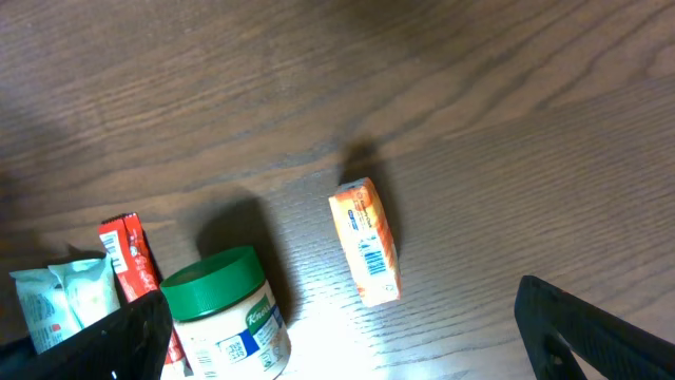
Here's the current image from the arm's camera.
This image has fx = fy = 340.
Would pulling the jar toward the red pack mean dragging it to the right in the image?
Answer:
no
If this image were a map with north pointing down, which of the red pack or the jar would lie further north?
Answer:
the jar
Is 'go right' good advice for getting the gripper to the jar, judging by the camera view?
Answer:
no
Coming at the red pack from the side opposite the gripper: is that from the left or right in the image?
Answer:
left
